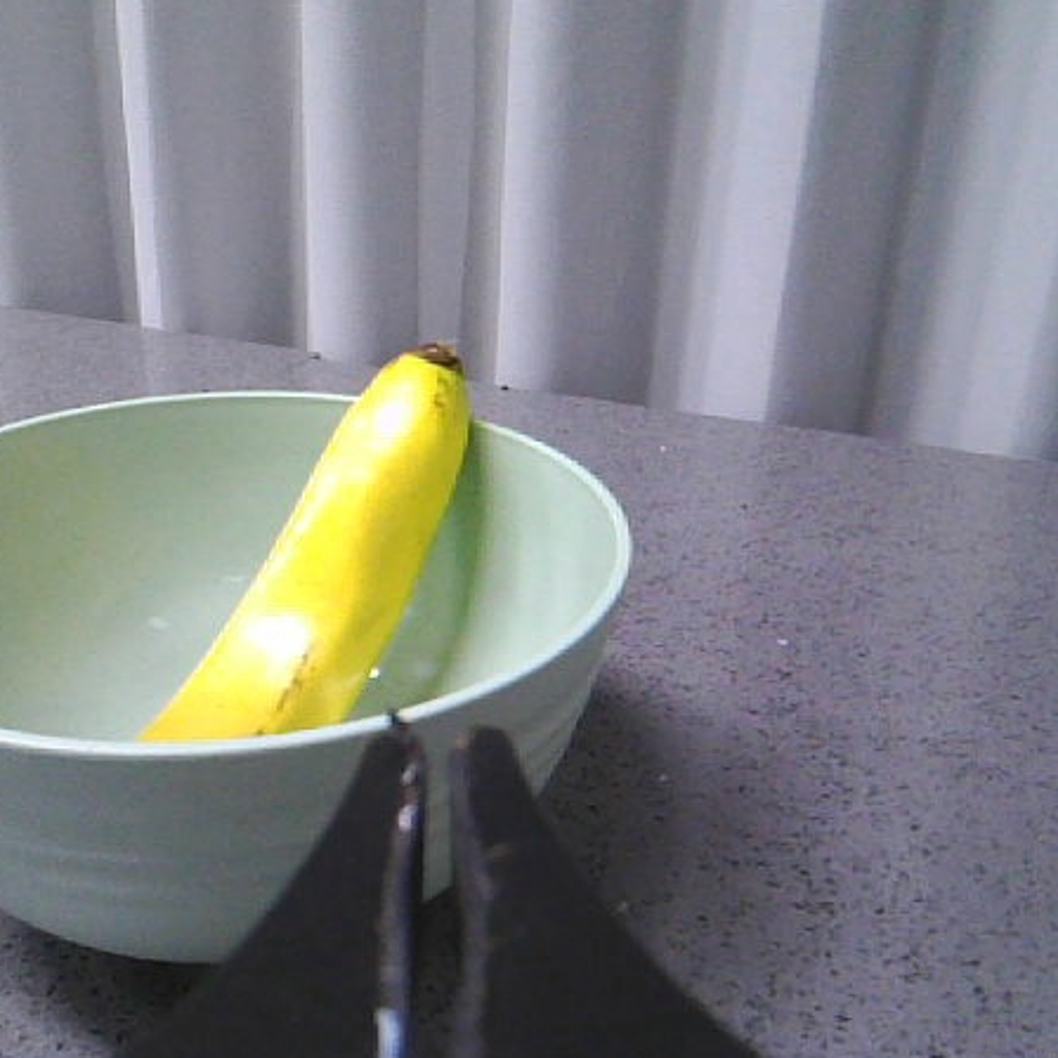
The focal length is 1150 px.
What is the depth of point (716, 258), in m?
0.651
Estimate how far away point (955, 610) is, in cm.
45.3
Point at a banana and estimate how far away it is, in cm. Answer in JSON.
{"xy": [294, 652], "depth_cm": 30.7}
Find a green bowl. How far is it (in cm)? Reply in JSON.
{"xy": [10, 603], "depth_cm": 34.0}
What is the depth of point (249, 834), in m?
0.214
